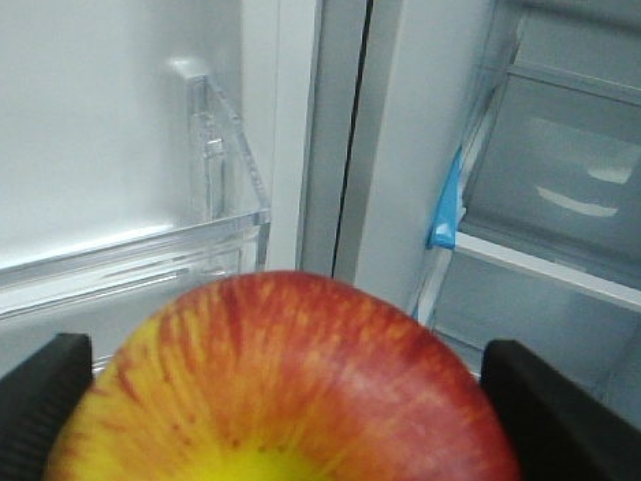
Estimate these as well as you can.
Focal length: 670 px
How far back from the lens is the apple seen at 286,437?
I'd estimate 3.5 inches.
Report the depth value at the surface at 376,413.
It's about 3.5 inches away.
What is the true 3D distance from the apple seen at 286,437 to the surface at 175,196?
Straight line: 8.8 inches.
